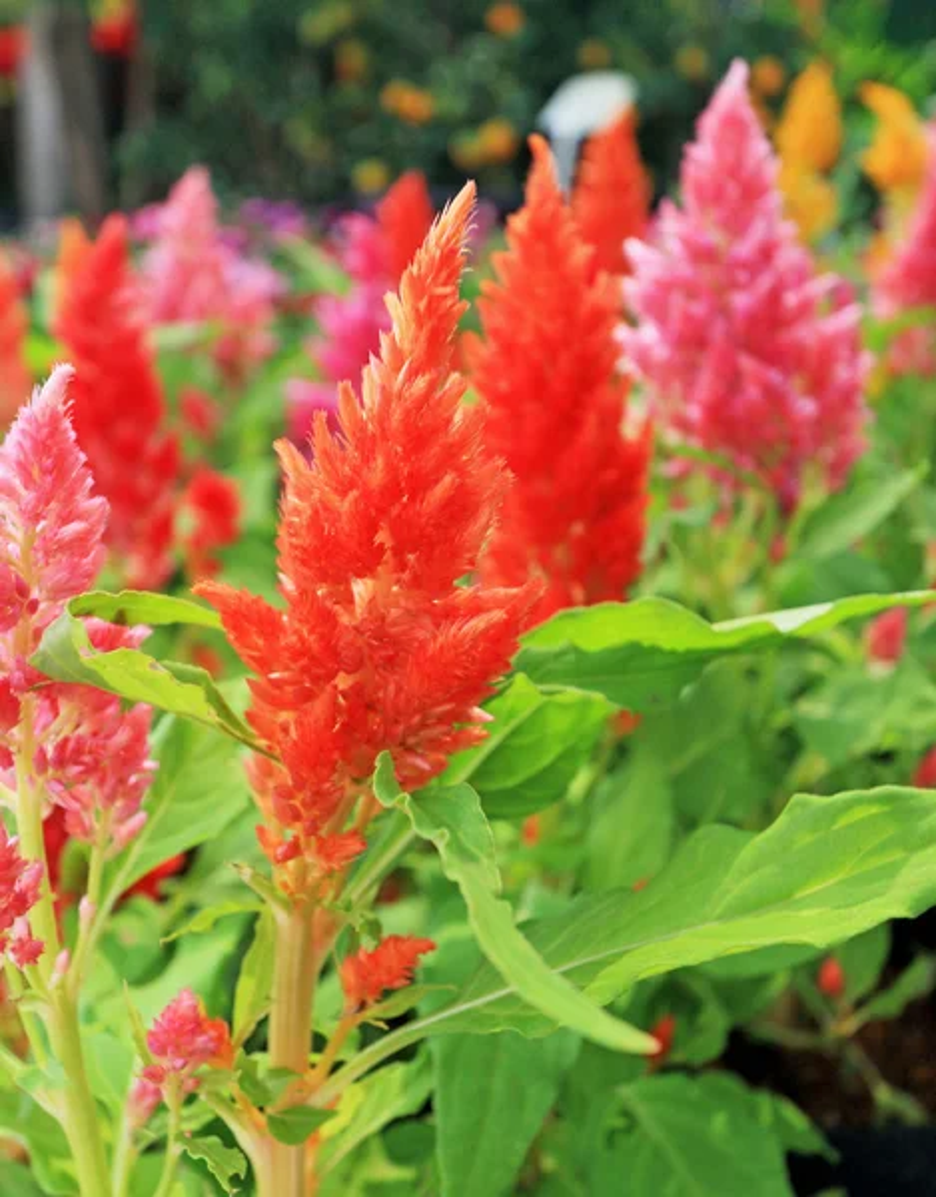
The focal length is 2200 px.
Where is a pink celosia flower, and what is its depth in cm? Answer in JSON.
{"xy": [745, 314], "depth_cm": 56.0}
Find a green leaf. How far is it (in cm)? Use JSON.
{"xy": [493, 912], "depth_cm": 34.5}
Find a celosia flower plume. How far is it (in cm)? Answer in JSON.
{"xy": [378, 583], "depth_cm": 37.7}
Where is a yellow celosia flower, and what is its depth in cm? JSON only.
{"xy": [811, 120], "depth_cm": 110.9}
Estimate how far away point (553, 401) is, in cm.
49.1
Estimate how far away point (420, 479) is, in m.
0.372
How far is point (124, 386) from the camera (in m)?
0.662
